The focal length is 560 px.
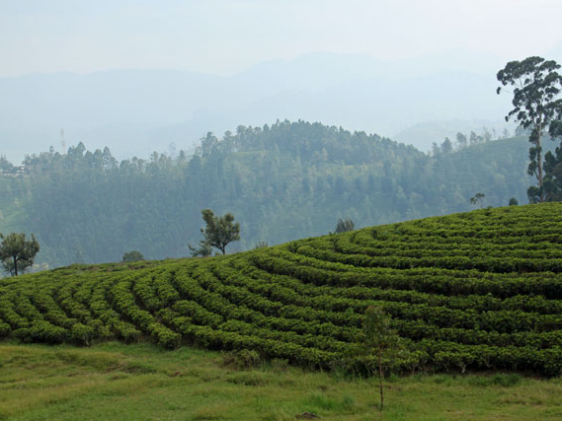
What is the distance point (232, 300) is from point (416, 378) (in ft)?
32.6

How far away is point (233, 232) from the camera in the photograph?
4272 centimetres

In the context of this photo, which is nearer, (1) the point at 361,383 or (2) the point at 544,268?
(1) the point at 361,383

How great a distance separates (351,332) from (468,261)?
19.6ft

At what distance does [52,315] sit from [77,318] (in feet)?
4.42

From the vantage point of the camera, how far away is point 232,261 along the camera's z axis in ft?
95.9

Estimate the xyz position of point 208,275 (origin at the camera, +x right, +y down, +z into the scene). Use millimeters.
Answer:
(-3452, 3144, 27371)

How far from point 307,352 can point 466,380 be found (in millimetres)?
5074

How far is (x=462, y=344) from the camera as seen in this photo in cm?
1672

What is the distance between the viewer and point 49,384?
60.4 feet

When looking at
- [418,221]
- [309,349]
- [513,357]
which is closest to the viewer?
[513,357]

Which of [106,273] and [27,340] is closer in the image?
[27,340]

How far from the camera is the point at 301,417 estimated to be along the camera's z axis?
13259 millimetres

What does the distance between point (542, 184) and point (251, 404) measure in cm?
5715

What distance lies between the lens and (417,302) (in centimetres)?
1952

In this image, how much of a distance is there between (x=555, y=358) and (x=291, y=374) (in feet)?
24.7

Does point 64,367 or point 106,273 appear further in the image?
point 106,273

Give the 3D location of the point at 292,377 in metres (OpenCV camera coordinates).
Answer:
(0.37, 5.00, 16.92)

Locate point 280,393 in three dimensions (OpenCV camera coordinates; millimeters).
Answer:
(-15, 5019, 15463)

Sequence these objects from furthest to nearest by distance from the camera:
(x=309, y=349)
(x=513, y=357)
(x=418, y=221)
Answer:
(x=418, y=221) > (x=309, y=349) > (x=513, y=357)

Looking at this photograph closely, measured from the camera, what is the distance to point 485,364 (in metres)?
15.7

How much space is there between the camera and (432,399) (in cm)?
1421

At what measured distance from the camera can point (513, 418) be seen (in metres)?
12.2
